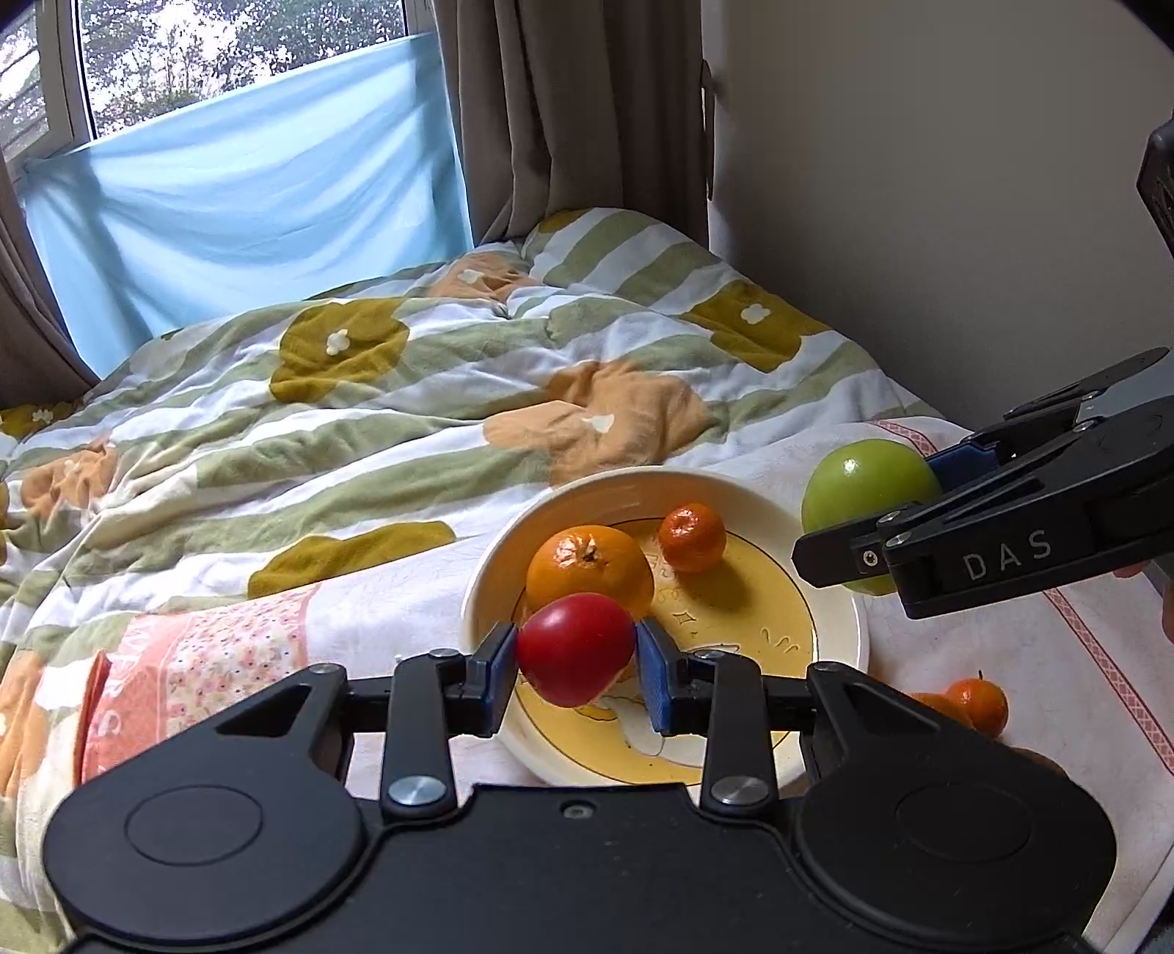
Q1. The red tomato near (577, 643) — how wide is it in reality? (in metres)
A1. 0.031

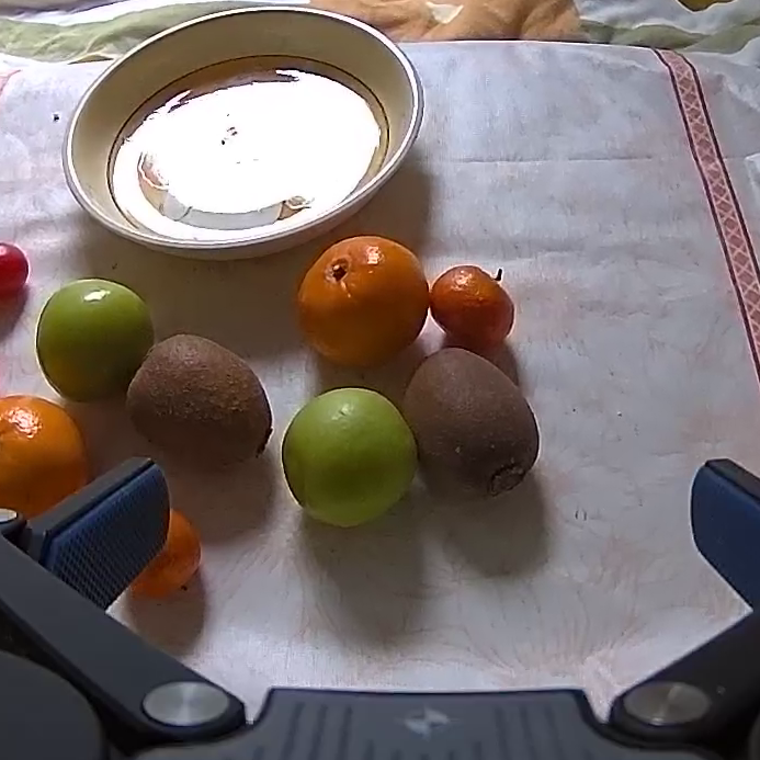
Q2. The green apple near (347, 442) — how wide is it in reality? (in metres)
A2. 0.052

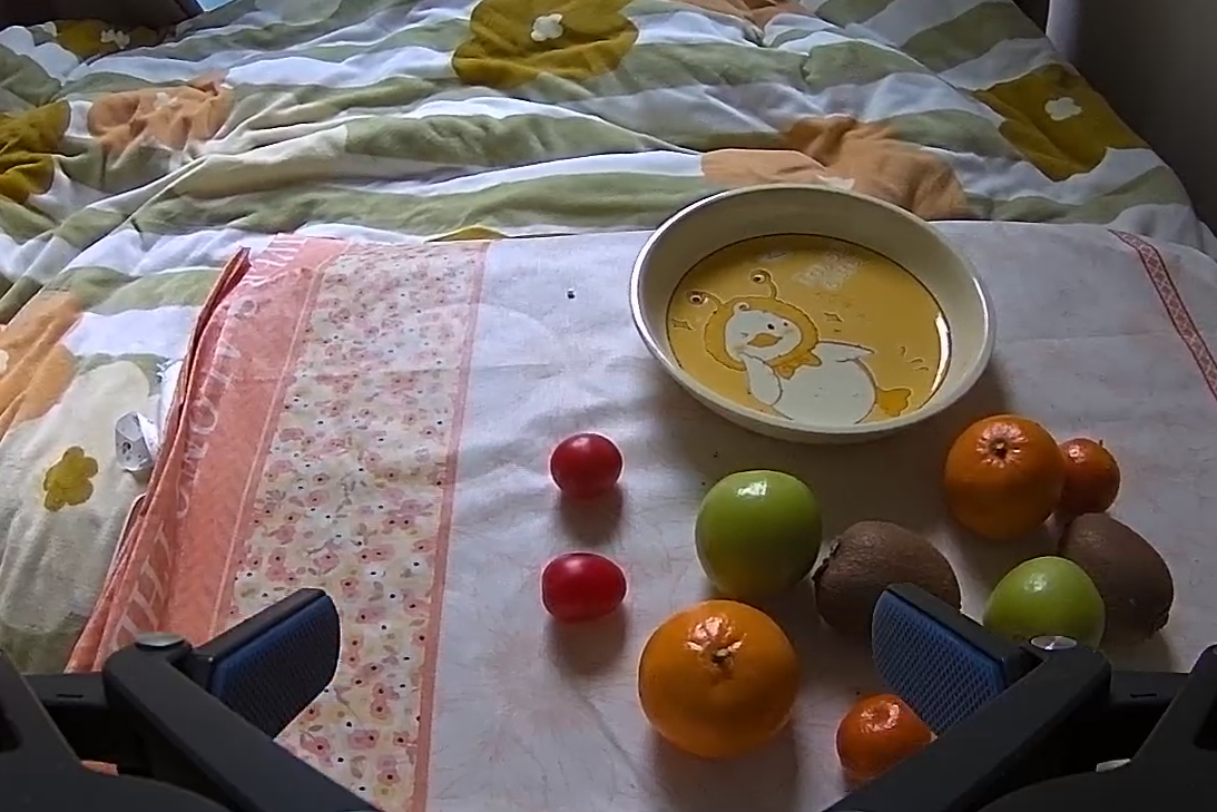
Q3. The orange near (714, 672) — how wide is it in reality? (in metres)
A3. 0.061

